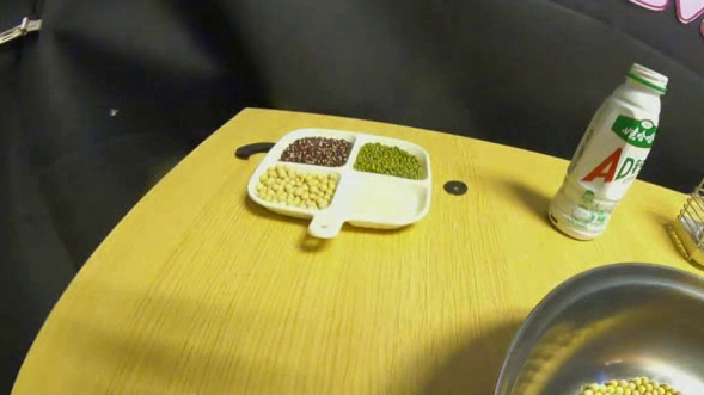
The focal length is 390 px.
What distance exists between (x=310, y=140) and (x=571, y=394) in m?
0.35

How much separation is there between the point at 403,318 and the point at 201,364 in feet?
0.42

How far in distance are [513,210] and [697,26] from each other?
0.57m

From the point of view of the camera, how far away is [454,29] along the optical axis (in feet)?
1.66

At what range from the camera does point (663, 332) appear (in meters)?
0.18

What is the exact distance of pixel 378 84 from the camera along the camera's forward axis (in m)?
0.55

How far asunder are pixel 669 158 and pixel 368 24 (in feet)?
1.98

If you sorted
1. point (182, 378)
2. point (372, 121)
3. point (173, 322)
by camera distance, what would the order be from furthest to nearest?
point (372, 121)
point (173, 322)
point (182, 378)

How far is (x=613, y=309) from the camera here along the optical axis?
175 millimetres

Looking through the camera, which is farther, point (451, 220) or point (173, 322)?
point (451, 220)

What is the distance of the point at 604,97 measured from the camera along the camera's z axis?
1.707 feet

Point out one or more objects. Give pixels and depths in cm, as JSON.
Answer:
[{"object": "wooden table", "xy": [224, 323], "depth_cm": 21.0}, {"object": "steel pot", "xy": [666, 359], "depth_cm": 17.3}]

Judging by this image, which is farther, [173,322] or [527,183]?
[527,183]

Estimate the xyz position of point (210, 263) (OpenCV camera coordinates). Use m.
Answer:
(-0.102, 0.048, 0.256)

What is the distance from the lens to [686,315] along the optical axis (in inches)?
6.64

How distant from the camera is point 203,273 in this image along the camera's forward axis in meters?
0.25

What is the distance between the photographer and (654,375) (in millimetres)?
172

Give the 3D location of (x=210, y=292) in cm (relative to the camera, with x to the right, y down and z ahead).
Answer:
(-9.5, 6.5, 23.1)
